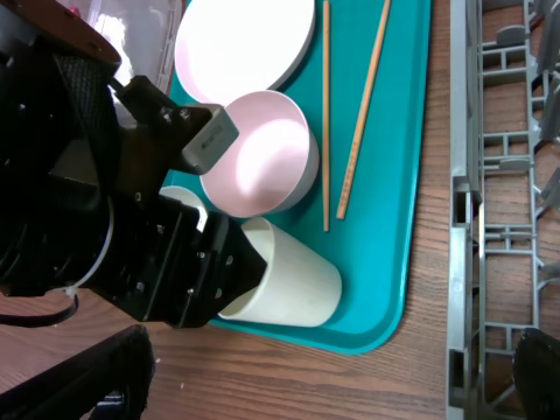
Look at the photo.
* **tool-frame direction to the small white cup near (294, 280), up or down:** down
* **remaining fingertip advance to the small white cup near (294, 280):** 5.9 in
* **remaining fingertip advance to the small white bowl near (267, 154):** 11.8 in
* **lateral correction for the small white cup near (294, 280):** left
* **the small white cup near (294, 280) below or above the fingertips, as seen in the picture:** above
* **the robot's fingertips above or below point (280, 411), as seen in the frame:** above
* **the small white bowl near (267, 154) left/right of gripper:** left
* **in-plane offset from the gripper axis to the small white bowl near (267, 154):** left: 2.6 in / down: 1.5 in
